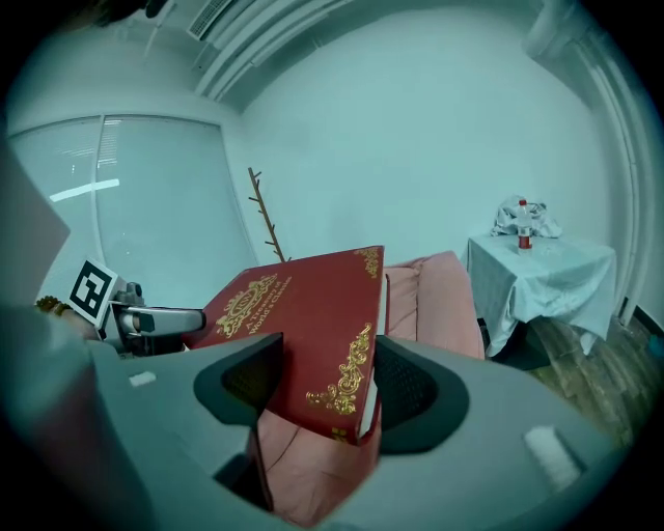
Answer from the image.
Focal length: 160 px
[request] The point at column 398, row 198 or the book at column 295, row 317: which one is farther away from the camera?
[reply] The point at column 398, row 198
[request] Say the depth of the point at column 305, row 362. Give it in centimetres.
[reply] 8.7 cm
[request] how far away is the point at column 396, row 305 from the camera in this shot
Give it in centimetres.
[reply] 43.8 cm
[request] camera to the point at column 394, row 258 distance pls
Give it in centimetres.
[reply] 108.5 cm
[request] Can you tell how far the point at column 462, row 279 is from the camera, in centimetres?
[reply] 32.3 cm
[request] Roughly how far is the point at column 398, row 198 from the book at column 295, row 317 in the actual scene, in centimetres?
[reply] 106.2 cm
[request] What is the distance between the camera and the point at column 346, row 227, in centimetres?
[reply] 116.5 cm
